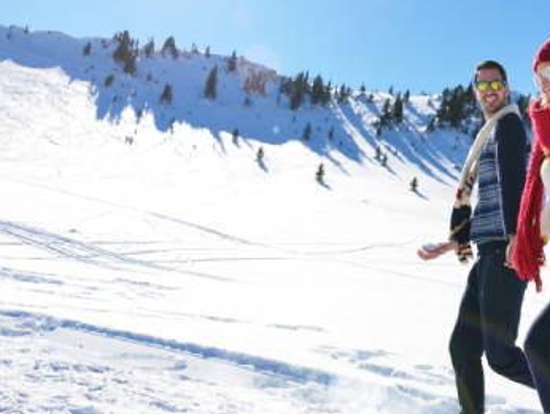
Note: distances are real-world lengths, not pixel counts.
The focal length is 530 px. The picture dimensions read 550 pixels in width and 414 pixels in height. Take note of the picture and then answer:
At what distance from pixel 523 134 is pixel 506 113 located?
155mm

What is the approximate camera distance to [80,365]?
3462 mm

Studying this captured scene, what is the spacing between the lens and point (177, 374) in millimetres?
3505

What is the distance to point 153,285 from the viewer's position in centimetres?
693

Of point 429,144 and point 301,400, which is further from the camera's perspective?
point 429,144

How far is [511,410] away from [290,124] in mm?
46925

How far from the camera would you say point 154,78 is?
50710 millimetres

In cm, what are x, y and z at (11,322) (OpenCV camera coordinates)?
(-201, 86, 417)

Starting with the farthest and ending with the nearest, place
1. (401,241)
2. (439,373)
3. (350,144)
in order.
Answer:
(350,144) > (401,241) > (439,373)

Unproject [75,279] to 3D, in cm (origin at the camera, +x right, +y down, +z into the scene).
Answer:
(-242, 86, 659)

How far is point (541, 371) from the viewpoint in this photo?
2309 millimetres

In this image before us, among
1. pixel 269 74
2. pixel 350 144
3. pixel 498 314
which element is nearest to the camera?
pixel 498 314

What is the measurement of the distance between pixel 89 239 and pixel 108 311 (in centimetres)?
586

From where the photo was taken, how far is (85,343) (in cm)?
389

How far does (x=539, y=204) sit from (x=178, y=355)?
102 inches

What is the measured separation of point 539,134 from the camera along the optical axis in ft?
7.92

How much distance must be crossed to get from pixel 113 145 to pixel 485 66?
97.2 ft

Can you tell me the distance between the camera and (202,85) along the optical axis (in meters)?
52.9

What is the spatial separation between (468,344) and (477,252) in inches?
19.9

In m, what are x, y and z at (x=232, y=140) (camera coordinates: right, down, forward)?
(-3.11, -5.06, 39.43)

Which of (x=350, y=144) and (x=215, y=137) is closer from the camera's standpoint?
(x=215, y=137)

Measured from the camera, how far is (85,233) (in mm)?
11036

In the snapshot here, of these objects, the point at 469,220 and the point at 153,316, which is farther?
the point at 153,316
